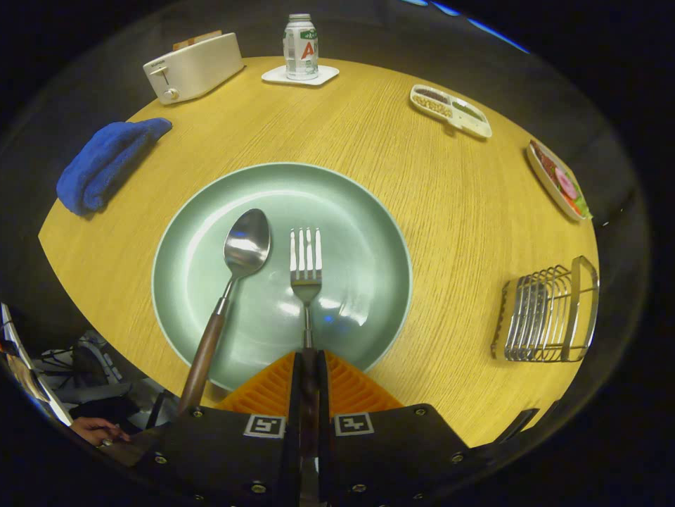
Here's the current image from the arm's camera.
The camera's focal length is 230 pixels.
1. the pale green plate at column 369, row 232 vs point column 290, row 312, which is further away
The pale green plate at column 369, row 232
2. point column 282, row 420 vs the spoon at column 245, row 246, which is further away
The spoon at column 245, row 246
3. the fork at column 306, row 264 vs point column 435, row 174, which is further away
Point column 435, row 174
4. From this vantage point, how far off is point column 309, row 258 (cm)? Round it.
17 centimeters
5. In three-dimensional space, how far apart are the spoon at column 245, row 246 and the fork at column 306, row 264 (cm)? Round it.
5 centimeters
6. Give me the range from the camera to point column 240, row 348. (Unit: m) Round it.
0.14 meters
